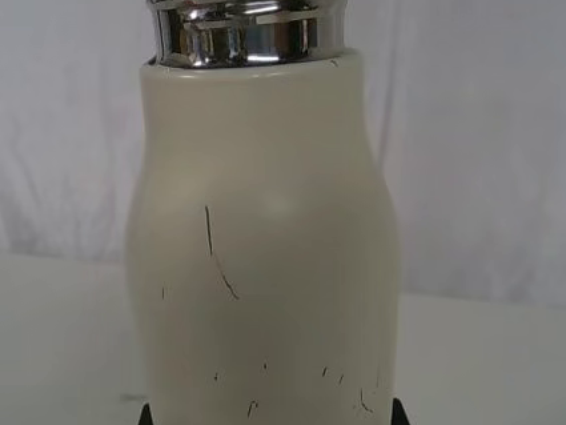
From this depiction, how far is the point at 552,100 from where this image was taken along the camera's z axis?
1.287 ft

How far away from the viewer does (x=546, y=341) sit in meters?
0.35

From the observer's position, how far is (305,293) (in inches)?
4.47

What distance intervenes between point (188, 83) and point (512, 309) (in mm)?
355

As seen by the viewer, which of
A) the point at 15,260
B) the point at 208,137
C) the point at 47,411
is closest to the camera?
the point at 208,137

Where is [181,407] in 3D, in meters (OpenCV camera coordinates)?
(-0.026, 0.049, 0.128)

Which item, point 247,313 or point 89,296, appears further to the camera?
point 89,296

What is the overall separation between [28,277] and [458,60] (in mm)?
429

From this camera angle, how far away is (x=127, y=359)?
363mm

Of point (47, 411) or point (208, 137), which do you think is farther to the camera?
point (47, 411)

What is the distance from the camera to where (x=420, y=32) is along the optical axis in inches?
15.78

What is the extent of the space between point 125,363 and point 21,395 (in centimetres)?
7.0

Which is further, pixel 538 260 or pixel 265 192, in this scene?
pixel 538 260

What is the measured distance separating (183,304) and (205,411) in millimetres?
29

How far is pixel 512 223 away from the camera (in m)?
0.43

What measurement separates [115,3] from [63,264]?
255 millimetres

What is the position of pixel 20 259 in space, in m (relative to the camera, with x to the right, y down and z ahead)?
(-0.280, 0.050, 0.541)

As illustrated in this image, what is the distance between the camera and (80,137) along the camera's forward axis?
1.737 ft

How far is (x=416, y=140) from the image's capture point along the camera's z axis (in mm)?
430

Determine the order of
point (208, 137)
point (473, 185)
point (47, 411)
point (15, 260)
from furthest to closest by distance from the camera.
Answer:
point (15, 260)
point (473, 185)
point (47, 411)
point (208, 137)

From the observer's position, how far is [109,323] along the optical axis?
16.12 inches

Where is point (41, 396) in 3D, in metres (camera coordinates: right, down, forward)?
(-0.160, 0.122, 0.330)

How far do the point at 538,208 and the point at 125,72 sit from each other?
374mm
